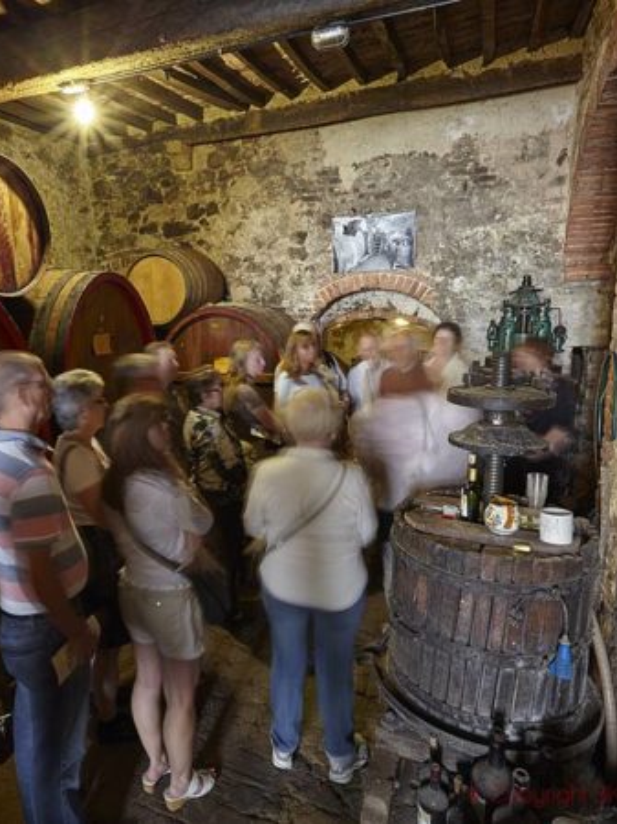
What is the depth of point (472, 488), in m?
2.623
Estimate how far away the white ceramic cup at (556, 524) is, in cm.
230.1
